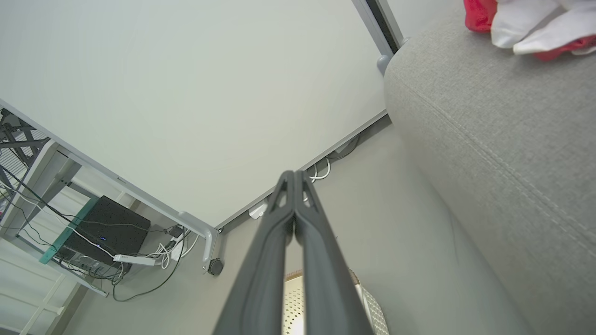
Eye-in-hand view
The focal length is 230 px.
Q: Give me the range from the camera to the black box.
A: 1583 mm
